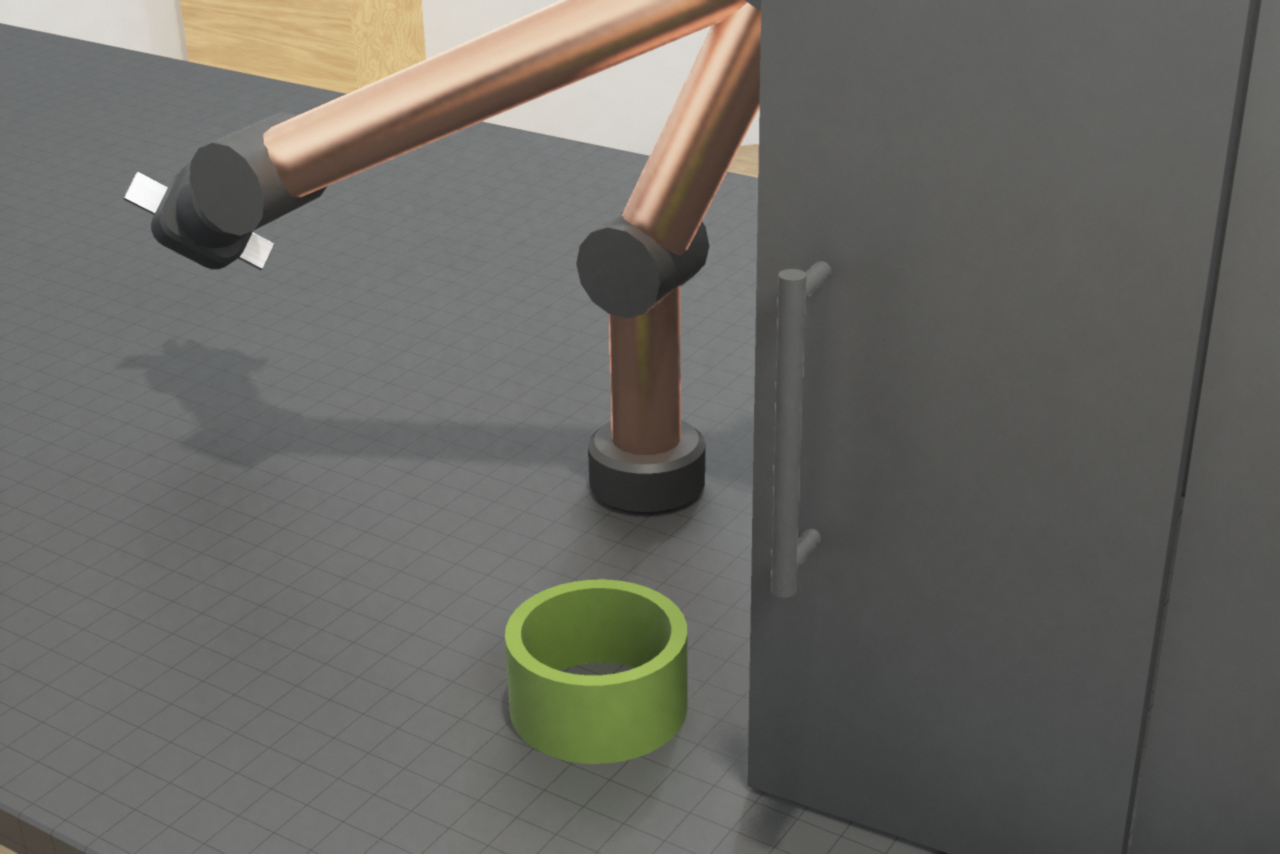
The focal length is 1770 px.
the roll of tape grasp width:
3.5 in
lens-to-roll of tape distance:
33.7 in
